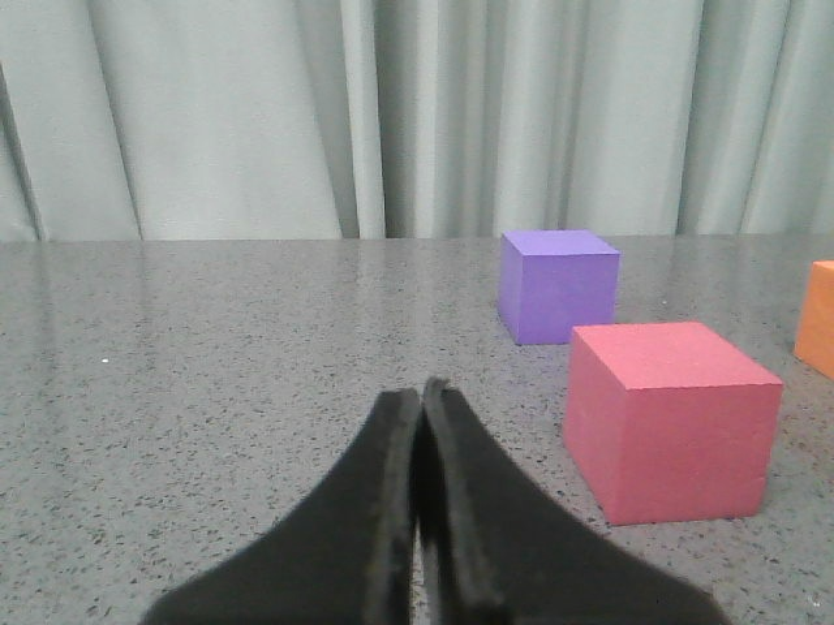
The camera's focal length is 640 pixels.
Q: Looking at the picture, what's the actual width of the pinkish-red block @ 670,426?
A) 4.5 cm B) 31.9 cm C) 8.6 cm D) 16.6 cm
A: C
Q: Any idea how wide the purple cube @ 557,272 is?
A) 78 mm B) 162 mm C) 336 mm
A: A
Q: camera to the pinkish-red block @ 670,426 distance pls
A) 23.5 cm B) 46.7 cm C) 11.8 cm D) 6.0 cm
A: A
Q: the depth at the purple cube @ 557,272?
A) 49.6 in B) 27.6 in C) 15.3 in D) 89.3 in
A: C
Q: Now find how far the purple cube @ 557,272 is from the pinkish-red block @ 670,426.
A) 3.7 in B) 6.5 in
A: B
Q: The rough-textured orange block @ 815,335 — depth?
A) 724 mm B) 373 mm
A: B
